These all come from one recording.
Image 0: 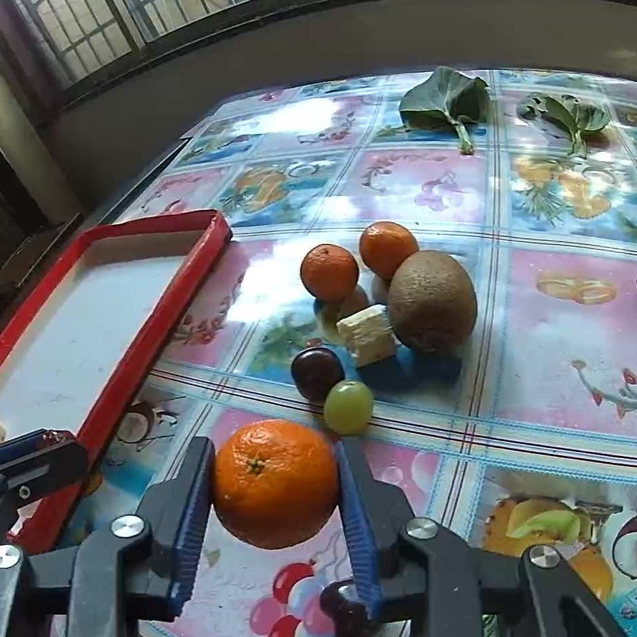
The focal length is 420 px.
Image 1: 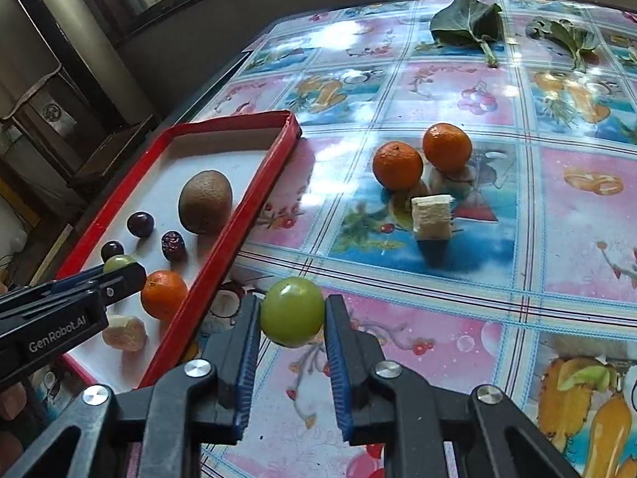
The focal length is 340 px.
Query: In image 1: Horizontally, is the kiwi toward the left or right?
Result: left
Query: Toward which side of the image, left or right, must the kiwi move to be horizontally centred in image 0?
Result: left
